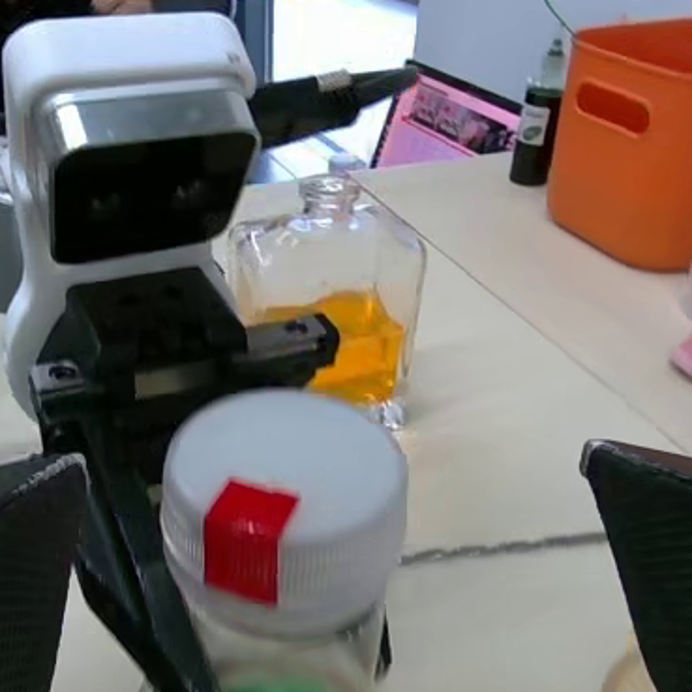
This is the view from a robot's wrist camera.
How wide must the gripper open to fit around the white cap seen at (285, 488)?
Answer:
35 millimetres.
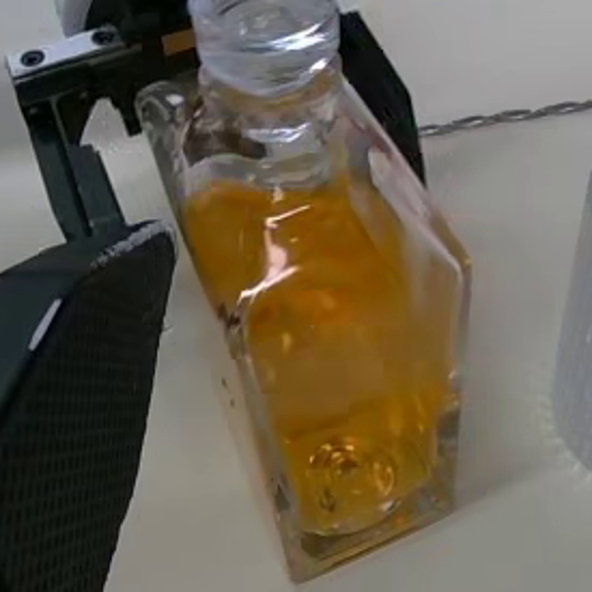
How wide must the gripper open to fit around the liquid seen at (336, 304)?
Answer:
50 millimetres.
